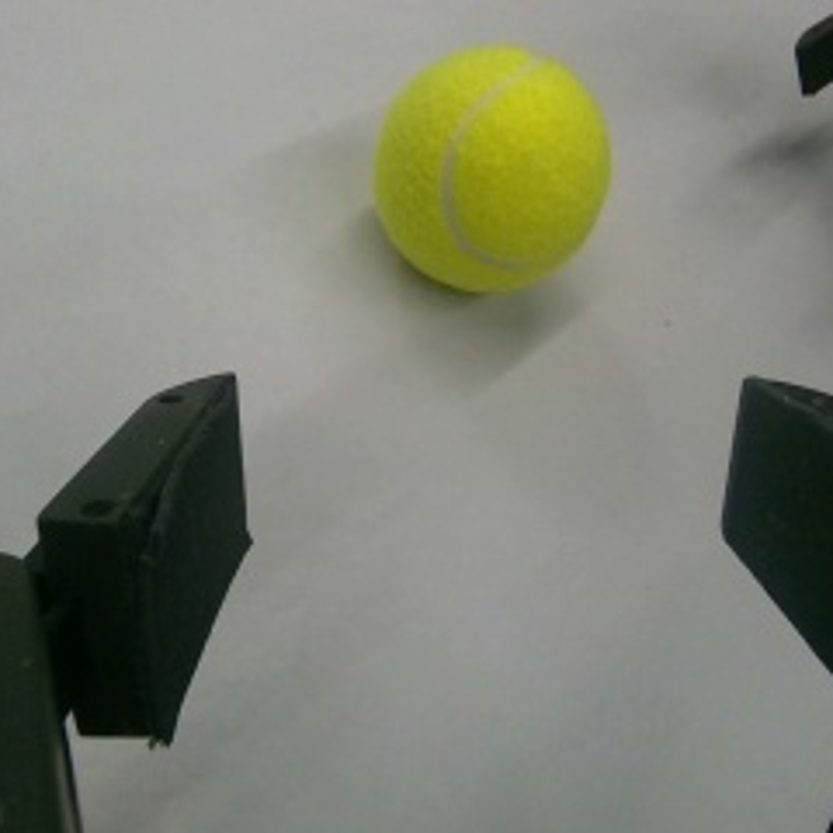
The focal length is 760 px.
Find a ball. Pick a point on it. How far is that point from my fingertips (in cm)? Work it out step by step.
Where the fingertips would meet: at (477, 430), depth ≈ 11.2 cm
Ball: at (494, 168), depth ≈ 18.4 cm
Forward = object depth − fingertip depth = 18.4 − 11.2 = 7.2 cm
Right of the fingertips ≈ 1.1 cm
Down from the fingertips ≈ -6.3 cm
Total distance = √(forward² + right² + down²) = √(7.2² + 1.1² + (-6.3)²) = 9.6 cm
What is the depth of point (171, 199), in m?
0.219
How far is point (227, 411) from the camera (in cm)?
9.4
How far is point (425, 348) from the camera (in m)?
0.220
